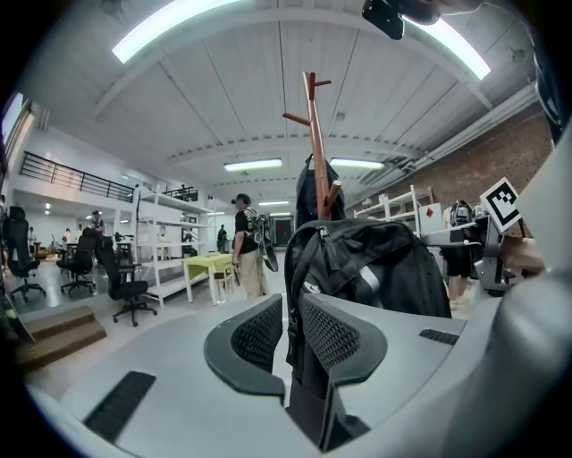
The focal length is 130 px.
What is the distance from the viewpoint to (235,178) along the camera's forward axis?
3671 mm

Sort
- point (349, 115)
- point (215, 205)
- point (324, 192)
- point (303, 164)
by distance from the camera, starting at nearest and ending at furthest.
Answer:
point (324, 192) → point (349, 115) → point (303, 164) → point (215, 205)

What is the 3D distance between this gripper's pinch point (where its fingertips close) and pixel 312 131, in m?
0.412

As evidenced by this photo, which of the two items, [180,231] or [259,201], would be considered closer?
[180,231]

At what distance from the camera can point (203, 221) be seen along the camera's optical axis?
3384mm

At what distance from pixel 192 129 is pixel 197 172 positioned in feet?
4.991

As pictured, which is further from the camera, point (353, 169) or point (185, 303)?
point (353, 169)

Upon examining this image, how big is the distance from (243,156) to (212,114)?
108.9cm

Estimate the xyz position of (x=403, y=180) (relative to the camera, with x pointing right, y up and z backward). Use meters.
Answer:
(3.267, 1.377, -2.981)

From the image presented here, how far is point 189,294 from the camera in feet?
6.289

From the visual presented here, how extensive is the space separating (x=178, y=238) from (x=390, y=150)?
609.6cm

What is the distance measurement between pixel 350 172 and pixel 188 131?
3867 mm

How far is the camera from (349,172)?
3403 millimetres

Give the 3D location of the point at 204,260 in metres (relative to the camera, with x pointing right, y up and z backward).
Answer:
(-1.282, -0.489, -1.865)

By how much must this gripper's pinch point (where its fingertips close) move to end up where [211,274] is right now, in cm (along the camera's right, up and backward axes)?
(-117.2, -63.9, -174.6)

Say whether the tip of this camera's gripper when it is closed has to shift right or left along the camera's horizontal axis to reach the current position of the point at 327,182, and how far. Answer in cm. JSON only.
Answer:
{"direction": "right", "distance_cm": 9.6}

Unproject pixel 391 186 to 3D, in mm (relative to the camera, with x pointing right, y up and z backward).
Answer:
(3243, 1324, -3472)

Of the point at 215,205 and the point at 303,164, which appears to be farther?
the point at 215,205

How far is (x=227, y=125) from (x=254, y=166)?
951 mm

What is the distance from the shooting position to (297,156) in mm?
2844

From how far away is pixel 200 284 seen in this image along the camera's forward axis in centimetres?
275.4

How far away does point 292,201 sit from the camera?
503.4 centimetres

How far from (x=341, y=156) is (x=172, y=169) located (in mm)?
3965

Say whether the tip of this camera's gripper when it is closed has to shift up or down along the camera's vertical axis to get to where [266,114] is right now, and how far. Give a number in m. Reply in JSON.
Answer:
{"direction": "up", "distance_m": 1.783}

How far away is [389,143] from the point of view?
217.1 cm

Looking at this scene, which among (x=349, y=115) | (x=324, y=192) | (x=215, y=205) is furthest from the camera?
(x=215, y=205)

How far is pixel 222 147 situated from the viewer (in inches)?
89.99
